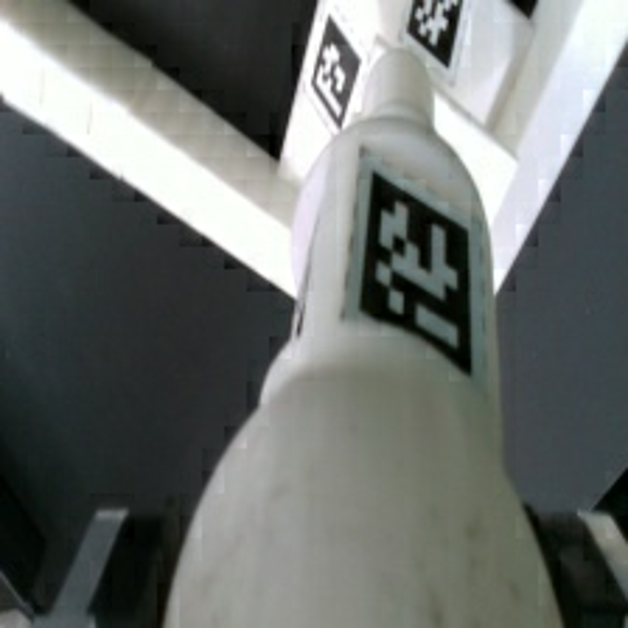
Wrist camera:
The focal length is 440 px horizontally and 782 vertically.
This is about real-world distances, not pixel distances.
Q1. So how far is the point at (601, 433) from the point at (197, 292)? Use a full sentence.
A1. Measured in 3D, the distance from the point at (601, 433) to the point at (197, 292) is 25.9 centimeters.

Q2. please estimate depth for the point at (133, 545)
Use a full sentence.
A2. The range from the camera to the point at (133, 545) is 8.8 centimeters.

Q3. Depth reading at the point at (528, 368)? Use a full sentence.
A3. As far as I can tell, the point at (528, 368) is 26.8 centimeters from the camera.

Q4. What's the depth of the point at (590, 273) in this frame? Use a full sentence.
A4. The depth of the point at (590, 273) is 24.2 centimeters.

